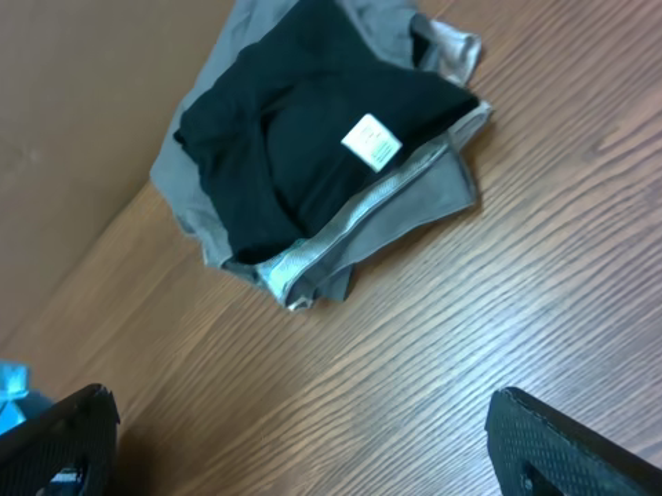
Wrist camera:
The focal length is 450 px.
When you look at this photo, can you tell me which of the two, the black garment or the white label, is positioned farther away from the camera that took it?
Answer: the black garment
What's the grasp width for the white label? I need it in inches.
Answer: 1.4 inches
